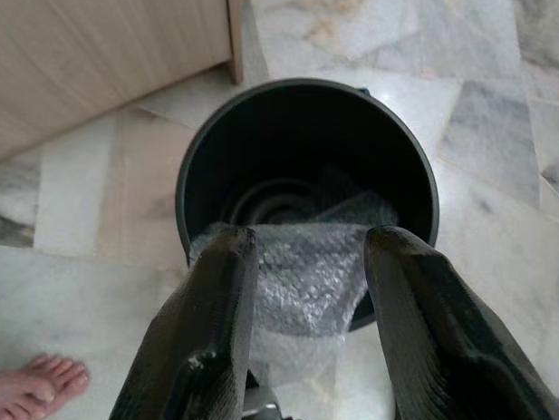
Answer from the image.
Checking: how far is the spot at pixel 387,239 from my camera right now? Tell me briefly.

The spot at pixel 387,239 sits 9 cm from the camera.

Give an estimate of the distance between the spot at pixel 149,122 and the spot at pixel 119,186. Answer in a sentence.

The actual distance between the spot at pixel 149,122 and the spot at pixel 119,186 is close to 14 cm.

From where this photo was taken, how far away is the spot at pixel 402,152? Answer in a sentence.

The spot at pixel 402,152 appears at a camera distance of 45 cm.

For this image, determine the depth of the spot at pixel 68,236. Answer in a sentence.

In this image, the depth of the spot at pixel 68,236 is roughly 66 cm.

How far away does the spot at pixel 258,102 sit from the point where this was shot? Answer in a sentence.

Relative to the camera, the spot at pixel 258,102 sits at a depth of 45 cm.

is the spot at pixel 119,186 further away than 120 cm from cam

no

